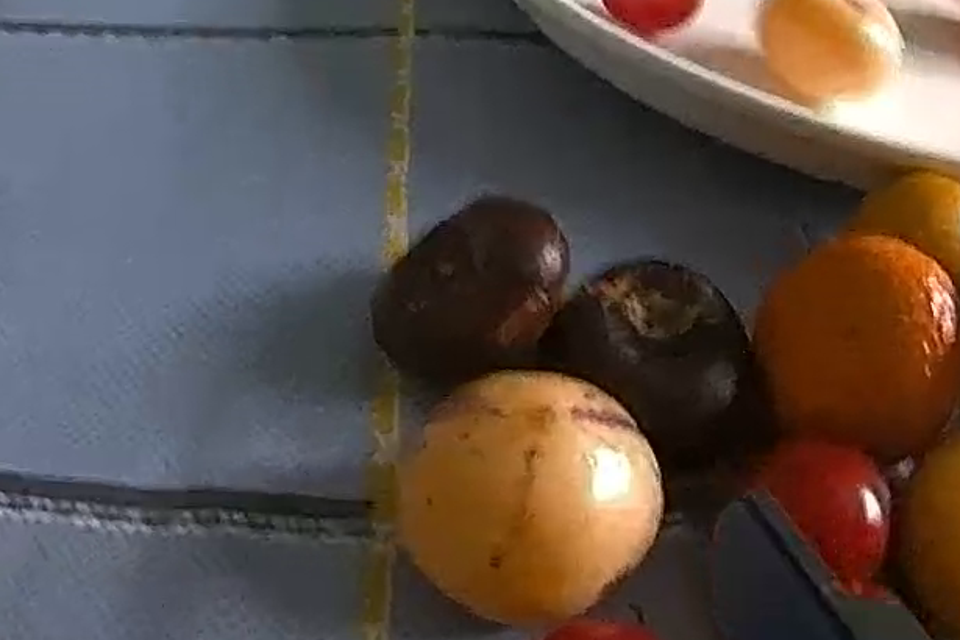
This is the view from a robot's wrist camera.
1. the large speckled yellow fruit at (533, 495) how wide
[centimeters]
4.2
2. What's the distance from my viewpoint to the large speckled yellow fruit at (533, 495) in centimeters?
14.1
